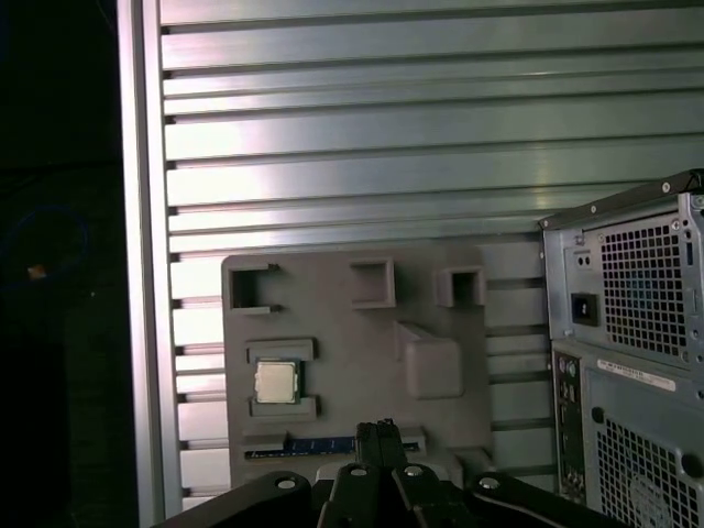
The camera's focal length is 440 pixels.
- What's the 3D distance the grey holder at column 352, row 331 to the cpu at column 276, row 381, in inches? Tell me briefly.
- Close to 2.9 inches.
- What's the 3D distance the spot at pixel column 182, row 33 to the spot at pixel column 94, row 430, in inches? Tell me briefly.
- Close to 47.2 inches.
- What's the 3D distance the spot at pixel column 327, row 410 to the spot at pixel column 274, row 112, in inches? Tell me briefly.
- Close to 10.1 inches.
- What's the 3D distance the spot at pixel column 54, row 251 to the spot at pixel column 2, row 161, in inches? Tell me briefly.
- Close to 11.8 inches.
